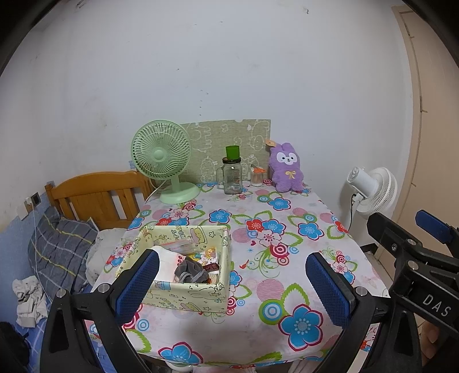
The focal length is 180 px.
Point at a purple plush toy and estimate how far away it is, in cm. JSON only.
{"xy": [286, 169], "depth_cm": 68.6}
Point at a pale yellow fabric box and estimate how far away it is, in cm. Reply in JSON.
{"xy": [183, 295], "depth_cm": 25.2}
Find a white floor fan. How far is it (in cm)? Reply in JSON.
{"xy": [373, 189], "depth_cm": 65.8}
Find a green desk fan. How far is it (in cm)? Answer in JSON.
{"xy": [163, 161], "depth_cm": 54.3}
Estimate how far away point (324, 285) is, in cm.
8.0
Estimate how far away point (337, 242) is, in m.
0.419
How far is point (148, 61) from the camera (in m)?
0.538
